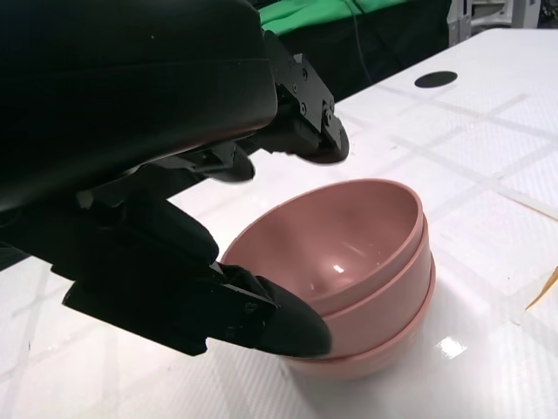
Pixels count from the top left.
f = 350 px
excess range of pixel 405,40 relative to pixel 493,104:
407 millimeters
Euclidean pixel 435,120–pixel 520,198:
169 millimeters
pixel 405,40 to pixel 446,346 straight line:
796 millimeters
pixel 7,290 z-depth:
414 millimeters
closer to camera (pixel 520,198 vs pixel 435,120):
pixel 520,198
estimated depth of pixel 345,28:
724 millimeters
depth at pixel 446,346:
208 millimeters
